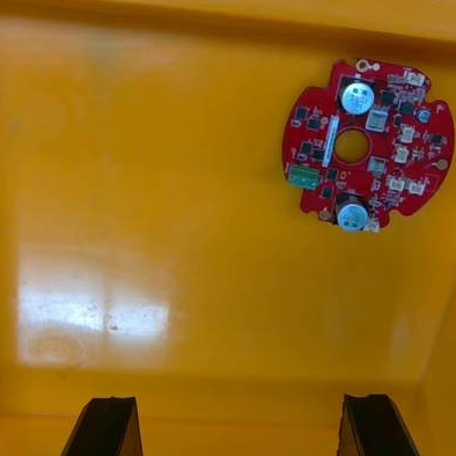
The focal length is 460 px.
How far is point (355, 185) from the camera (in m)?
0.254
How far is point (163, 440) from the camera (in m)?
0.309
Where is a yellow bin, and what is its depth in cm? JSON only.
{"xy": [141, 57], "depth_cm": 23.3}
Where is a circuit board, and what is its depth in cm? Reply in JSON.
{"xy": [410, 149], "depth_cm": 24.3}
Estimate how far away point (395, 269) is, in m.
0.285
